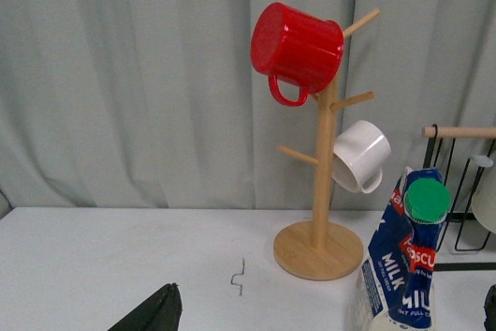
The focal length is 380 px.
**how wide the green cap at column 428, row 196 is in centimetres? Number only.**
3.0

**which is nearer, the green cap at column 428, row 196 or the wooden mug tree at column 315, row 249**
green cap

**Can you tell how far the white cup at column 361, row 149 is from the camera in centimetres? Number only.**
45.7

